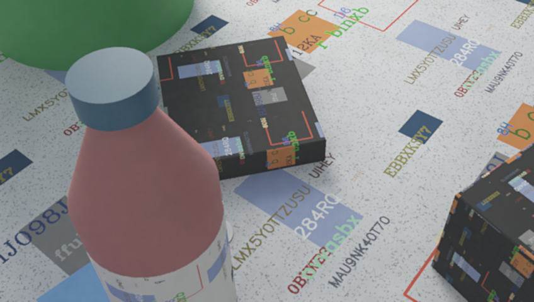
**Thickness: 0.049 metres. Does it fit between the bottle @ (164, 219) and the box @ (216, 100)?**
yes

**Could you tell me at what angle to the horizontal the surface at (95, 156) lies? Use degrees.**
65

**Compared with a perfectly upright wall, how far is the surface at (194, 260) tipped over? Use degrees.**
1

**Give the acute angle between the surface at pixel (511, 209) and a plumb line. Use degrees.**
90

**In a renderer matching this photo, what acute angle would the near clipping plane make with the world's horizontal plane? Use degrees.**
43

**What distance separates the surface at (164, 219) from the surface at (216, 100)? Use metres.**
0.242

